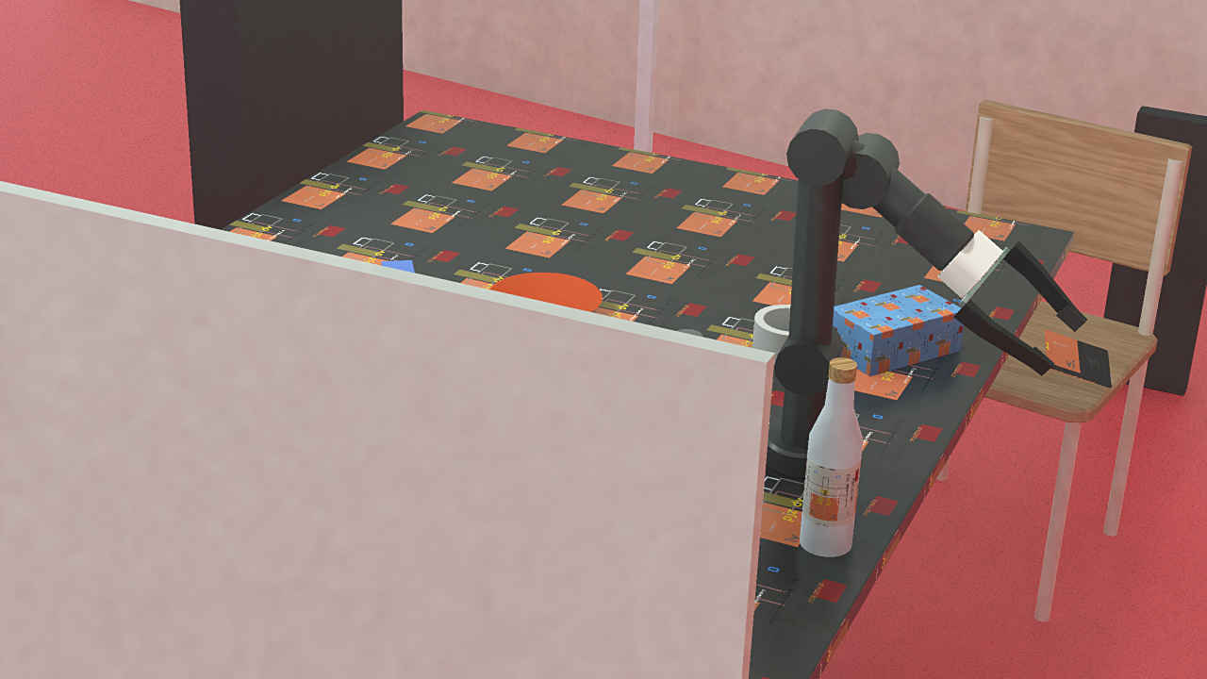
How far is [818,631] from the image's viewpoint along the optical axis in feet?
6.625

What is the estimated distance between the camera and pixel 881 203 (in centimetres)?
217.8

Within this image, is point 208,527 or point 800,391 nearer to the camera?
point 208,527

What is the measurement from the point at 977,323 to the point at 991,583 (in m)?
1.704

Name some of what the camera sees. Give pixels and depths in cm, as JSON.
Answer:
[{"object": "box", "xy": [898, 329], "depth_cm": 255.4}]

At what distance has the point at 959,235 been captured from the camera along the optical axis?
216.2 centimetres

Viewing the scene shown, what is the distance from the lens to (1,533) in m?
1.981

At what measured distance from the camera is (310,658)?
1864 millimetres

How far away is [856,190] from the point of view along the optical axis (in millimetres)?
2173

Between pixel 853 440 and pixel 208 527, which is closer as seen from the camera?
pixel 208 527

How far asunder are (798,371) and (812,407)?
59 millimetres

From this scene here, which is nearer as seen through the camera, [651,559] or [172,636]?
[651,559]

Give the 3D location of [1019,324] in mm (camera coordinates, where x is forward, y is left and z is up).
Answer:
(2731, -601, 21)

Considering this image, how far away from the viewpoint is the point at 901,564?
3779 mm

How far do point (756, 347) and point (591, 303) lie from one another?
25.9cm

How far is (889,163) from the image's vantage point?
2.176 m

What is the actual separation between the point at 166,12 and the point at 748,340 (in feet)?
15.942

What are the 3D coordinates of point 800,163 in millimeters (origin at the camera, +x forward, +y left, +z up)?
(2142, -222, 199)
